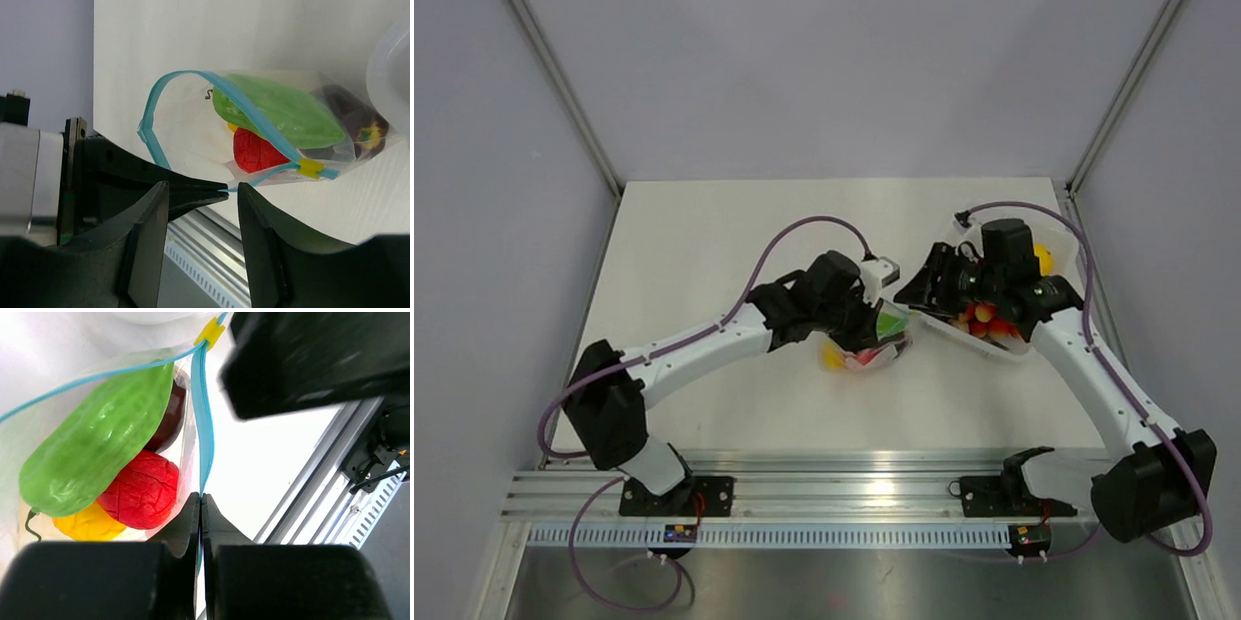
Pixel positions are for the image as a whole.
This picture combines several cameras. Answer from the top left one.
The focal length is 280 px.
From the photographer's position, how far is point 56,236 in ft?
0.484

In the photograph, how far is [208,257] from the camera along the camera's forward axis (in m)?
0.507

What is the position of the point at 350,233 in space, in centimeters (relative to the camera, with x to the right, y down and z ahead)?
(16.6, 9.0, 31.7)

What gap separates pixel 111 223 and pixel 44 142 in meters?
0.088

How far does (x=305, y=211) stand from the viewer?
353 mm

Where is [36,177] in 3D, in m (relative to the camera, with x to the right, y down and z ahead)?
(-0.087, 0.012, 0.144)

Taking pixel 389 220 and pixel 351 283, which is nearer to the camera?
pixel 351 283

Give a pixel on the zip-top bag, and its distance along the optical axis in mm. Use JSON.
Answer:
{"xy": [188, 133], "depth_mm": 494}

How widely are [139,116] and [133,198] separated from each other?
44.4 cm

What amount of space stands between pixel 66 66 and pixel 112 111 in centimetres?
19.1

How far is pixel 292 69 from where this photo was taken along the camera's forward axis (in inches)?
13.30

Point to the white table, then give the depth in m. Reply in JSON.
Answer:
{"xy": [224, 26], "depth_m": 0.401}

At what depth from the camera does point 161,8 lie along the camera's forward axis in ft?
1.627

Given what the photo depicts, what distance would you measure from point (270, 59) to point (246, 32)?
0.054m

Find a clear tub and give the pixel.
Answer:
[405,70]

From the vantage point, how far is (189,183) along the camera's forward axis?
21.7 cm

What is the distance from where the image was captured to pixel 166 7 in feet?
1.590

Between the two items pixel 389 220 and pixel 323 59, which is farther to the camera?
pixel 323 59

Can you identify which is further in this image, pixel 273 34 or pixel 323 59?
pixel 273 34

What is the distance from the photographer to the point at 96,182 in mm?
164
